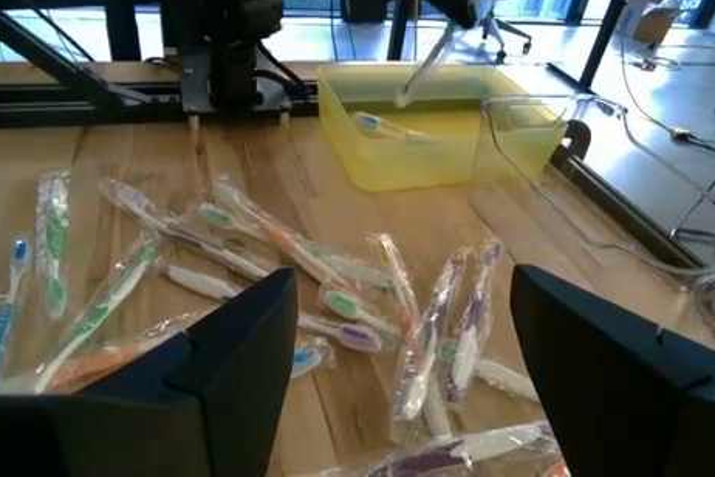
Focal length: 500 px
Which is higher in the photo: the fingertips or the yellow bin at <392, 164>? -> the yellow bin at <392, 164>
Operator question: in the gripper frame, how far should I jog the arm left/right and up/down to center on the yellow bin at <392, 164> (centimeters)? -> 1.4 centimeters right, 9.1 centimeters down
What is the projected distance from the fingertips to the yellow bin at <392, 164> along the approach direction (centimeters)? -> 38.8 centimeters
